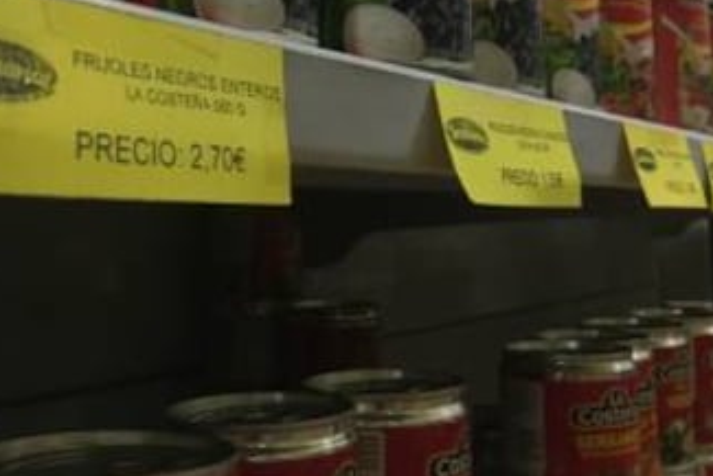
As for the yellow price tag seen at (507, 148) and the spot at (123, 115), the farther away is the yellow price tag seen at (507, 148).
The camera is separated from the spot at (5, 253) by 29.2 in.
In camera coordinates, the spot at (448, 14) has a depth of 25.2 in.
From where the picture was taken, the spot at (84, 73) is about 17.9 in away.
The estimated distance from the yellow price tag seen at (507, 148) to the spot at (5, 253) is 9.0 in.
